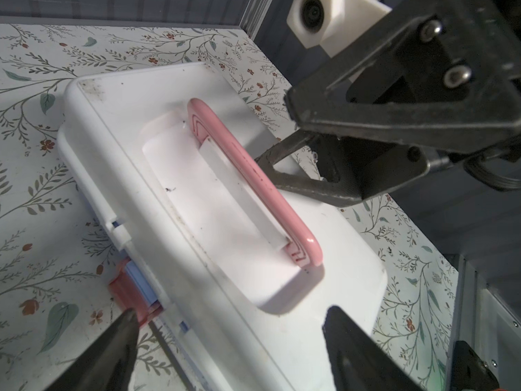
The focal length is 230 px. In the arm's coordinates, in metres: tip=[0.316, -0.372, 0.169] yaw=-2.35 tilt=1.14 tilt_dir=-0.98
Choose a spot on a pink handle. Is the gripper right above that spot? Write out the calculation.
Pink handle: pixel (304, 249)
Where the gripper would land: (208, 330)
Gap right in the picture ≈ 0.047 m
Gap up in the picture ≈ 0.036 m
Picture right, in the arm's axes = (cos(yaw), sin(yaw)) = (cos(-2.35), sin(-2.35)) = (-0.703, -0.711)
Picture up, in the arm's axes = (-sin(yaw), cos(yaw)) = (0.711, -0.703)
Move = gap right * picture right + gap up * picture up = 0.047 * (-0.703, -0.711) + 0.036 * (0.711, -0.703) = (-0.007, -0.059) m
New position = tip + move = (0.316, -0.372) + (-0.007, -0.059) = (0.309, -0.431) m
Distance to move = sqrt((-0.007)^2 + (-0.059)^2) = 0.059 m
Lined up (within 0.02 m)? 0.059 >= 0.02, so no
